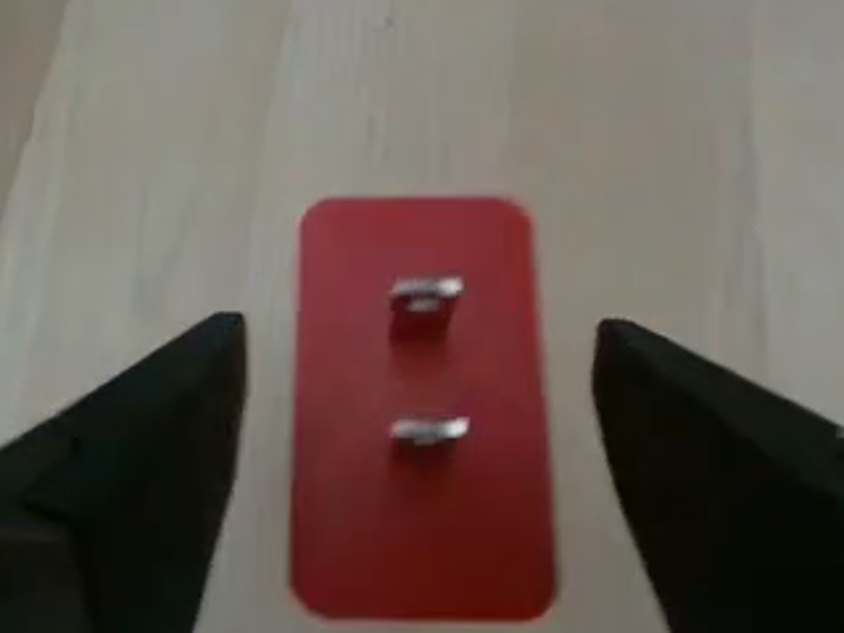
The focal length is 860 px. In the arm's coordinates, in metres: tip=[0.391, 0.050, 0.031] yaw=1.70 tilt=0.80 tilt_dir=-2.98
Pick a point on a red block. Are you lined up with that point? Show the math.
Red block: at (425, 412)
Where the gripper would land if it went straight down: (416, 353)
Offset right in the image ≈ -0.001 m
Offset up in the image ≈ -0.012 m
Image right, in the arm's axes = (cos(yaw), sin(yaw)) = (cos(1.70), sin(1.70)) = (-0.129, 0.992)
Image up, in the arm's axes = (-sin(yaw), cos(yaw)) = (-0.992, -0.129)
Move = offset right × image right + offset up × image up = -0.001 × (-0.129, 0.992) + (-0.012) × (-0.992, -0.129) = (0.012, 0.001) m
Goal = tip + move = (0.391, 0.050) + (0.012, 0.001) = (0.403, 0.051) m
Length of the move = √(0.012² + 0.001²) = 0.012 m
Lined up (within 0.02 m)? 0.012 < 0.02, so yes
